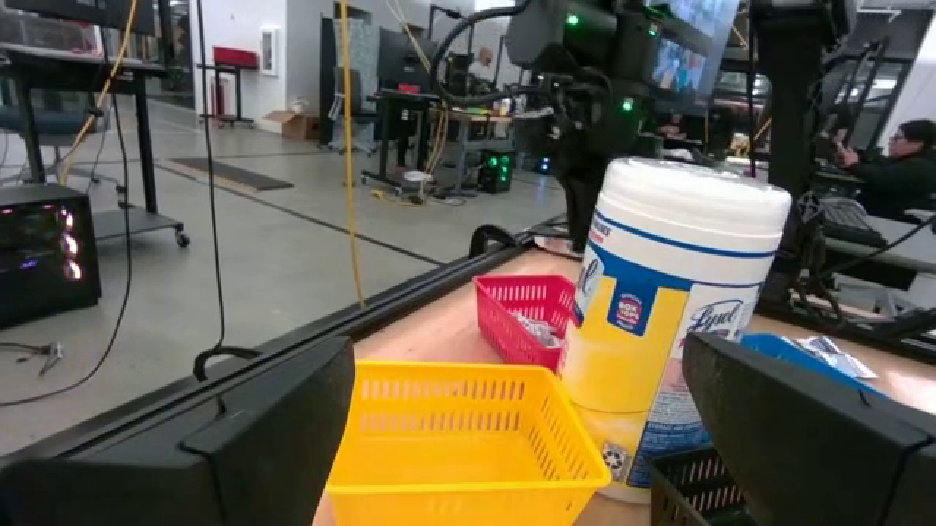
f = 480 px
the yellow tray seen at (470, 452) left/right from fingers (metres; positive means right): -0.012
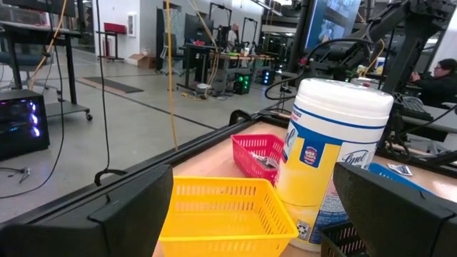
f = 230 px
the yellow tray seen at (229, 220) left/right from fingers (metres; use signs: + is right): -0.012
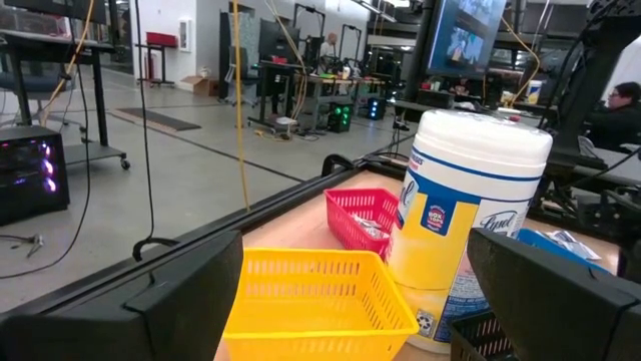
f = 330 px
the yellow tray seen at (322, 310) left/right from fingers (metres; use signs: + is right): -0.012
